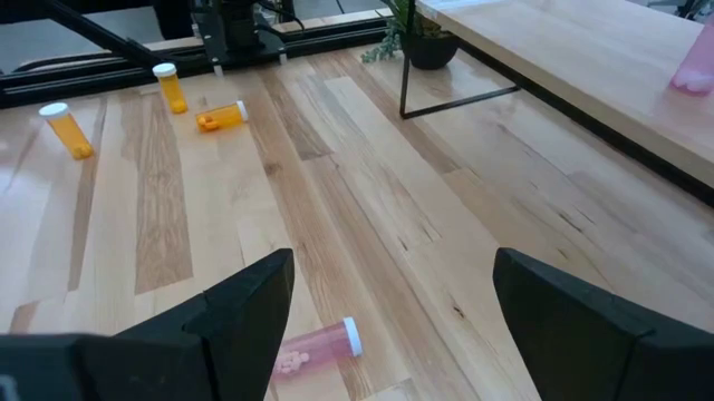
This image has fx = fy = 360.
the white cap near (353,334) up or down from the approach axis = down
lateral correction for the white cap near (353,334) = left
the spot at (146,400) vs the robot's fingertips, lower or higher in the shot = lower
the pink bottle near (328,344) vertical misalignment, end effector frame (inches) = 5.0 down
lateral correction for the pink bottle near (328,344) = left
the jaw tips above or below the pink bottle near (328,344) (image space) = above
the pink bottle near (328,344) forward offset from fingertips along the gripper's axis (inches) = 4.2
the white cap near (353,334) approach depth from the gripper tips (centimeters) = 10.3
